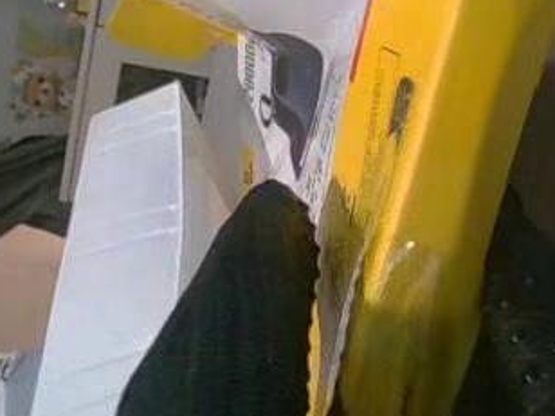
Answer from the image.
- From where the camera sits, does the point at (310, 89) lie nearer than the point at (391, 182)?
a: No b: Yes
- a
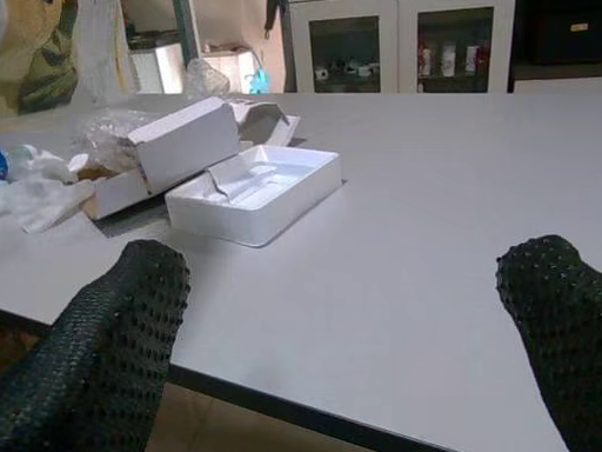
- From where the camera sits, does the point at (434, 350) lie nearer than the point at (182, 125)?
a: Yes b: No
- a
